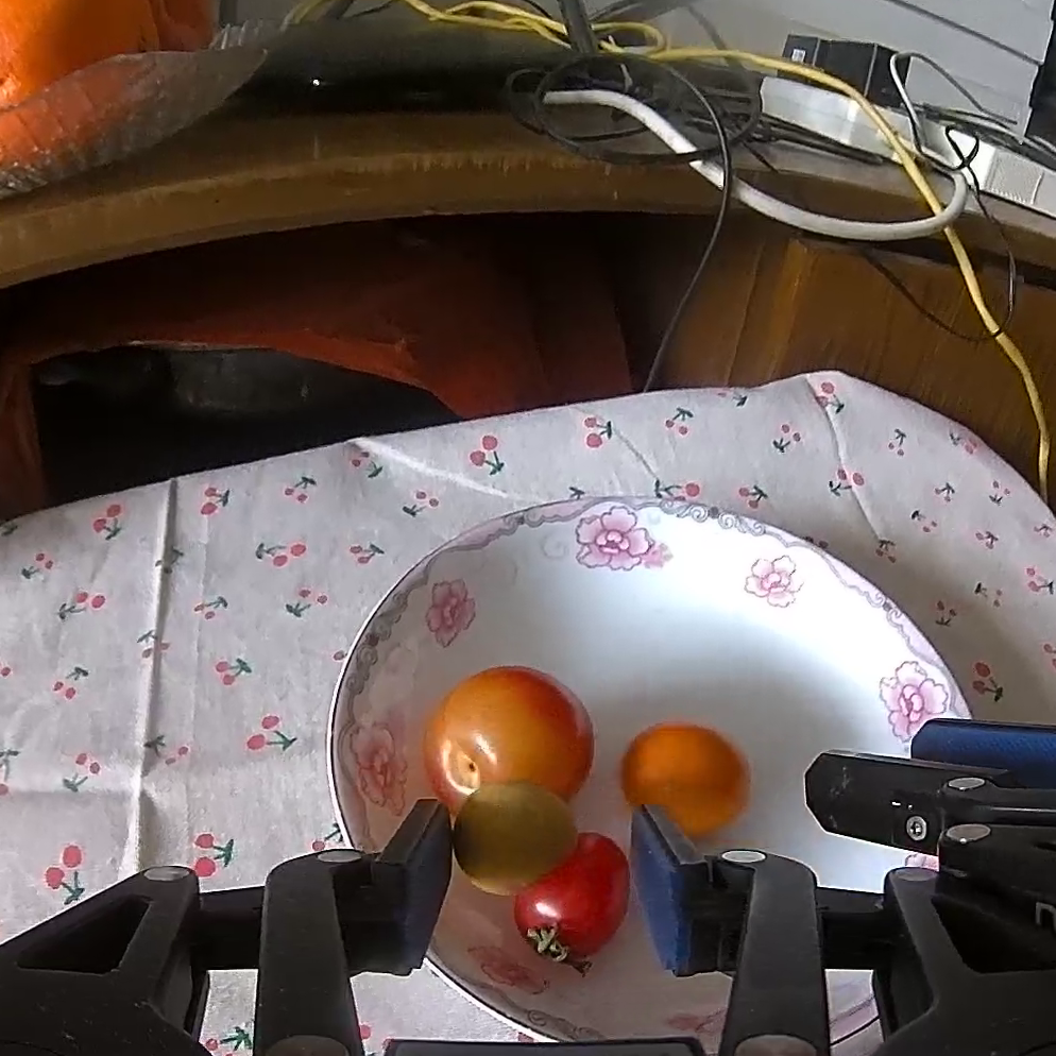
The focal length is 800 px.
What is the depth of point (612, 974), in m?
0.180
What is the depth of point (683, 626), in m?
0.263
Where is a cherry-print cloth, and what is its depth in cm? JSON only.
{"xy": [47, 687], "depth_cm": 23.1}
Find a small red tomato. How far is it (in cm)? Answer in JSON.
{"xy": [572, 908], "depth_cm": 17.3}
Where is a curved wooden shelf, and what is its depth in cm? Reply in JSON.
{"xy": [336, 187], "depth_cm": 23.0}
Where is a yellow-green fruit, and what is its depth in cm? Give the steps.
Position in the image: (514, 837)
Edges: (479, 787), (542, 876)
Apparent size = sqrt((542 - 479)**2 + (876 - 787)**2) = 109 px
Real size ~ 2.1 cm
Depth = focal length * real size / apparent size = 800 * 2.1 / 109 = 15.4 cm
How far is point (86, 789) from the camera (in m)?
0.209
